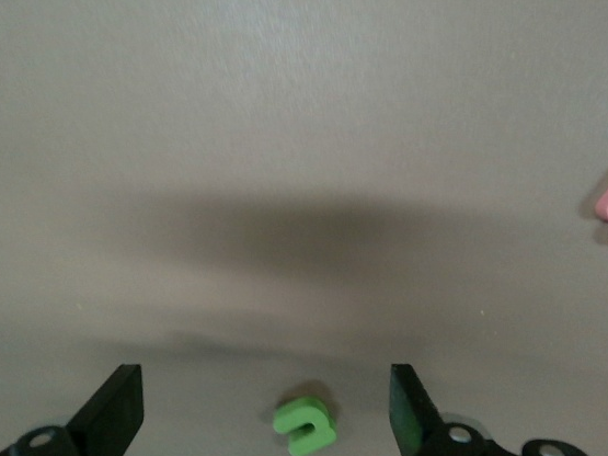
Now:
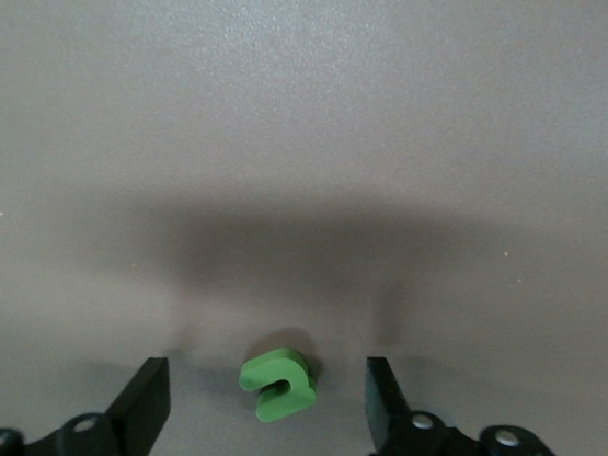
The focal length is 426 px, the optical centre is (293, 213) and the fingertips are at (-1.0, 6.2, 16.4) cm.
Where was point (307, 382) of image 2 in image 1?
[328, 424]
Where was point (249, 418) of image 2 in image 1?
[283, 453]
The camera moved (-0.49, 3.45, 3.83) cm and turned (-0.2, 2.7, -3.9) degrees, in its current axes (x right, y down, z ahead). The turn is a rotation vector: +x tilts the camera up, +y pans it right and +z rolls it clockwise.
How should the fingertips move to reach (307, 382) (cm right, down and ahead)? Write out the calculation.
Same point in image 1: (328, 424)
Lens distortion: small
With the camera's turn undone = (328, 424) rotated by (0.2, -2.7, 3.9) degrees = (294, 423)
Shift in y = 423 - 382 = 41 px
Pixels from centre = 423 - 213 = 210 px
Depth = (focal length * move down - pixels from centre * move ahead) / shift = (426 * 3.45 - 210 * 3.83) / 41 = (1469.7 - 804.3) / 41 = 665.4 / 41 = 16.2 cm
Right of the camera = (x - centre x) * depth / focal length = (307 - 293) * 16.2 / 426 = 0.5 cm
Down from the camera = (y - centre y) * depth / focal length = (382 - 213) * 16.2 / 426 = 6.4 cm
Offset = (right, down, depth) - fingertips = (0.5, 6.4, 16.2) - (-1.0, 6.2, 16.4) = (1.5, 0.2, -0.2) cm
Would the fingertips close on that exact spot? yes
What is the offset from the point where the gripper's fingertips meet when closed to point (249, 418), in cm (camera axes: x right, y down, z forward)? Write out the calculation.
Same point in image 1: (283, 453)
Lens distortion: small
With the camera's turn undone = (283, 453) rotated by (0.2, -2.7, 3.9) degrees = (247, 450)
Shift in y = 450 - 418 = 32 px
Pixels from centre = 450 - 213 = 237 px
Depth = (focal length * move down - pixels from centre * move ahead) / shift = (426 * 3.45 - 237 * 3.83) / 32 = (1469.7 - 907.71) / 32 = 561.99 / 32 = 17.6 cm
Right of the camera = (x - centre x) * depth / focal length = (249 - 293) * 17.6 / 426 = -1.8 cm
Down from the camera = (y - centre y) * depth / focal length = (418 - 213) * 17.6 / 426 = 8.5 cm
Offset = (right, down, depth) - fingertips = (-1.8, 8.5, 17.6) - (-1.0, 6.2, 16.4) = (-0.8, 2.3, 1.2) cm
Would the fingertips close on that exact spot? no
